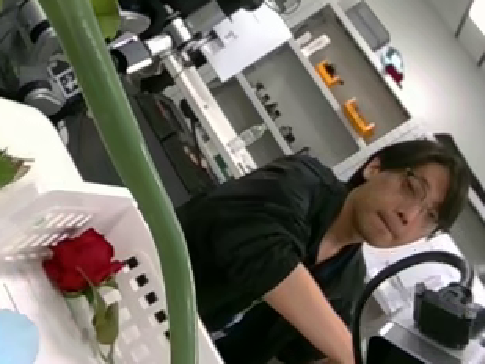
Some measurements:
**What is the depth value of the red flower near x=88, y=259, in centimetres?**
71.2

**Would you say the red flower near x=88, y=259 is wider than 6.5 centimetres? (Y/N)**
Y.

